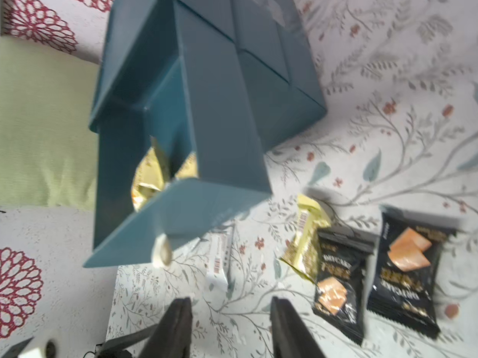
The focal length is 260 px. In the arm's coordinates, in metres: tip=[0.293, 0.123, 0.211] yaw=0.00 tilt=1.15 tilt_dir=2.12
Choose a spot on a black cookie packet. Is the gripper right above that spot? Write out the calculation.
Black cookie packet: pixel (411, 241)
Spot straight below the gripper: (410, 305)
Error right in the picture ≈ 0.014 m
Error up in the picture ≈ 0.045 m
Picture right, in the arm's axes = (cos(yaw), sin(yaw)) = (cos(0.00), sin(0.00)) = (1.000, 0.000)
Picture up, in the arm's axes = (-sin(yaw), cos(yaw)) = (0.000, 1.000)
Move = error right × picture right + error up × picture up = 0.014 × (1.000, 0.000) + 0.045 × (0.000, 1.000) = (0.014, 0.045) m
New position = tip + move = (0.293, 0.123) + (0.014, 0.045) = (0.307, 0.168) m
Distance to move = √(0.014² + 0.045²) = 0.047 m
Lined up (within 0.02 m)? 0.047 ≥ 0.02, so no
